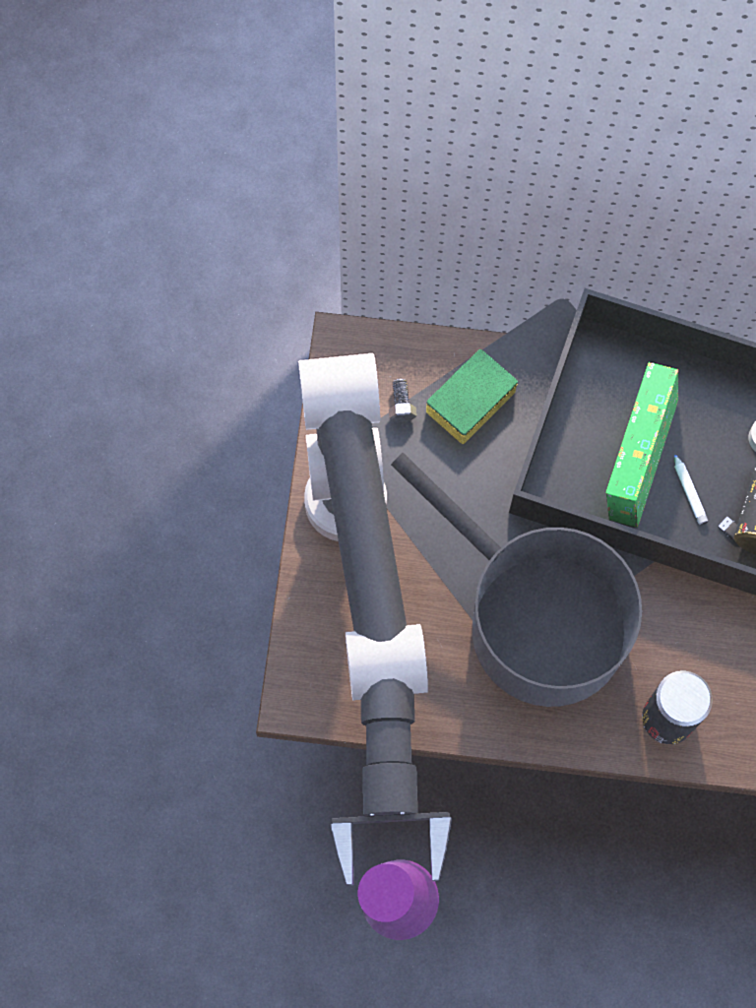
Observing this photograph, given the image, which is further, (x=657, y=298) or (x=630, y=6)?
(x=657, y=298)

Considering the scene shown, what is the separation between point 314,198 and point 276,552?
26.81 inches

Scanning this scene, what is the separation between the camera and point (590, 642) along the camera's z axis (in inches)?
87.81

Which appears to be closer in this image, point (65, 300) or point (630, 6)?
point (630, 6)

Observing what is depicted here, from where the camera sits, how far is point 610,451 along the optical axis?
2313mm

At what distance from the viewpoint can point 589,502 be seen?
90.17 inches

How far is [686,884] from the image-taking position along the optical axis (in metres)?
2.872

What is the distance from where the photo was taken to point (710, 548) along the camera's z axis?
2.272 meters

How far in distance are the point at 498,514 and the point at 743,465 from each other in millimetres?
326

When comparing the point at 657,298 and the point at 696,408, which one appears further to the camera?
the point at 657,298

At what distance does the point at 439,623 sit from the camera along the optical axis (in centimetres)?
224.1

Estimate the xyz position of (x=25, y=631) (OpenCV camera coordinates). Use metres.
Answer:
(-0.594, 0.215, 2.995)

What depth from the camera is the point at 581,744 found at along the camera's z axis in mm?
2194

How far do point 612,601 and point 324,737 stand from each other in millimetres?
402

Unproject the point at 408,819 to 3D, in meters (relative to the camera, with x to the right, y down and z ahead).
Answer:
(0.033, 0.352, 1.984)

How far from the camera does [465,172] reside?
2601mm

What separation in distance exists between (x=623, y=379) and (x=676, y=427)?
3.74 inches
